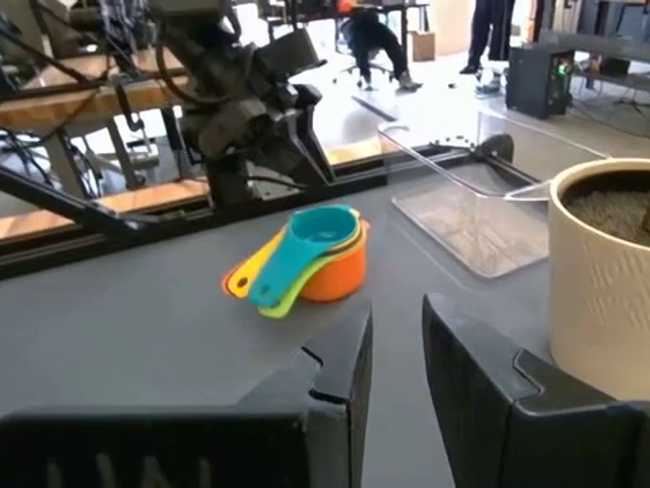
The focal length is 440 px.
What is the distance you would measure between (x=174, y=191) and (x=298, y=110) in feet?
0.980

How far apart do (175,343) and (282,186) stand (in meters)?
0.270

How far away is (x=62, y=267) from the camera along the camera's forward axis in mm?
542

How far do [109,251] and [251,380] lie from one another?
0.953 feet

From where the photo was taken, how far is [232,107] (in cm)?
41.9

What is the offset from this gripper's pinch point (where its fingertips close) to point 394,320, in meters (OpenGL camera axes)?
(0.044, -0.052, -0.294)

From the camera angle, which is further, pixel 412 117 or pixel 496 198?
pixel 412 117

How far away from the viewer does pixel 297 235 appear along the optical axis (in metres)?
0.426

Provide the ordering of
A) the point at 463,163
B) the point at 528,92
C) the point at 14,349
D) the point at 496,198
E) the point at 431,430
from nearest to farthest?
the point at 431,430 → the point at 496,198 → the point at 14,349 → the point at 463,163 → the point at 528,92

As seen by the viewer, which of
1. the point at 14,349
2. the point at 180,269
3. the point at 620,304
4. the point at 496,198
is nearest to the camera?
the point at 620,304

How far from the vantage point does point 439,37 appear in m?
4.479

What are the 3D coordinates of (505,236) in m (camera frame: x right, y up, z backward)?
(0.207, 0.008, -0.485)

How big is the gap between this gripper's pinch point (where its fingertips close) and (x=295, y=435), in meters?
0.077

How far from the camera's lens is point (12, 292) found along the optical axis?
0.514 m

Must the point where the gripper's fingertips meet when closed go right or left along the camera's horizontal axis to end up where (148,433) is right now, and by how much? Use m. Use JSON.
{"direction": "left", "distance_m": 0.034}

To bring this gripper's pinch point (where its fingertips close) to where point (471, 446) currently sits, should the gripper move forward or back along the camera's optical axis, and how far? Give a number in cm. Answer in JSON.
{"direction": "back", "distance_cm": 3.4}

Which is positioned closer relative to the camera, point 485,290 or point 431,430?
point 431,430

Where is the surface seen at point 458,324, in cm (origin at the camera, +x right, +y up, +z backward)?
(2.6, -1.6, -8.4)

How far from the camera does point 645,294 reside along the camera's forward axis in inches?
9.06

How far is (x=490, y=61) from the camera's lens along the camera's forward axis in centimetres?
403.0

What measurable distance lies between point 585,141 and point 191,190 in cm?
307.1

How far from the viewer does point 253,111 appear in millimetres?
394

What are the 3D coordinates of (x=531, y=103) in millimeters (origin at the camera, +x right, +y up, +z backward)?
(1652, 1122, -3372)

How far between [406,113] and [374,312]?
10.895 ft

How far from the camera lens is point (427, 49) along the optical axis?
440.2 cm

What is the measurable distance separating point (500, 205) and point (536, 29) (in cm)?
382.9

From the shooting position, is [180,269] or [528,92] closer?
[180,269]
